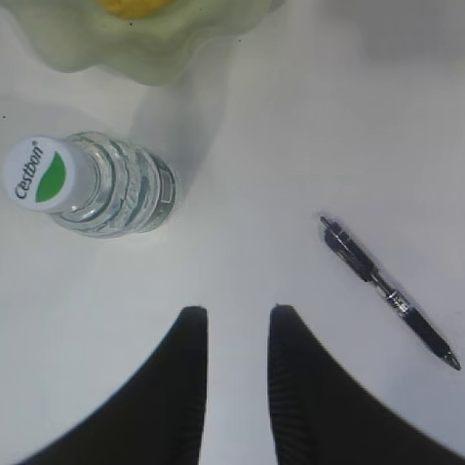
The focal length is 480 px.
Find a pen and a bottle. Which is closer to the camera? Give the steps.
Pen: at (339, 241), depth ~ 35.6 cm
Bottle: at (103, 186), depth ~ 22.1 cm
Comparison: 22.1 < 35.6
Closer: bottle
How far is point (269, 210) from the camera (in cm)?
36.7
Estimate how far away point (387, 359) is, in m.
0.360
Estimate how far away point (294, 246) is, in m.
0.365
